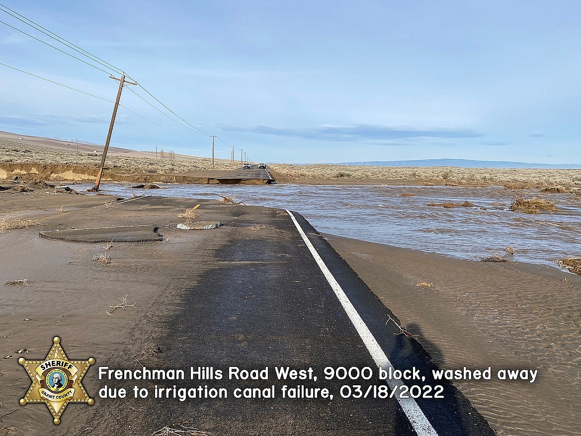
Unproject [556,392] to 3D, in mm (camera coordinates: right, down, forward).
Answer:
(2543, 1661, 3916)

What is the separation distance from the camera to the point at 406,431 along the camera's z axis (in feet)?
9.92

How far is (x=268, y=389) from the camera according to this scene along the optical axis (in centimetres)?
361

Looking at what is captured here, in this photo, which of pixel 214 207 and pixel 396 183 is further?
pixel 396 183

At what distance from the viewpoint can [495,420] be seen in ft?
10.8

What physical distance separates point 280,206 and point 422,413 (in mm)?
19931

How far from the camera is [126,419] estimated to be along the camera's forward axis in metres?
3.12

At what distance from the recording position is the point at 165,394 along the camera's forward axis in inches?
138

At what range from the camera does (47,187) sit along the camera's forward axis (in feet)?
91.1

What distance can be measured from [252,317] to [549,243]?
1103 centimetres

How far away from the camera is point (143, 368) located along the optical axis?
387 cm

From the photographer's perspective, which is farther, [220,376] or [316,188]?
[316,188]

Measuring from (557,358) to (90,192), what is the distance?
28.1 m

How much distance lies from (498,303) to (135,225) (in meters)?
10.0

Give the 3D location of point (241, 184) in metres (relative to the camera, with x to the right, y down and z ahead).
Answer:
(-5.13, -3.55, 43.15)

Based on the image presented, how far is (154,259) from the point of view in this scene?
27.3ft

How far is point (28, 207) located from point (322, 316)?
1629 cm

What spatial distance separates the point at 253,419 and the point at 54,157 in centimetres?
8221

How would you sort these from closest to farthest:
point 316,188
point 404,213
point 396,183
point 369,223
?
1. point 369,223
2. point 404,213
3. point 316,188
4. point 396,183

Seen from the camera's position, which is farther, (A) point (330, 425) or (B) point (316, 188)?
(B) point (316, 188)

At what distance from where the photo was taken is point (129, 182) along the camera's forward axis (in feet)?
137

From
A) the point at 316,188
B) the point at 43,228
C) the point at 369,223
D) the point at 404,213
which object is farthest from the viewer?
the point at 316,188

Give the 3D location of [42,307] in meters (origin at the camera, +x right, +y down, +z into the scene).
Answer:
(-3.26, 1.18, 5.40)
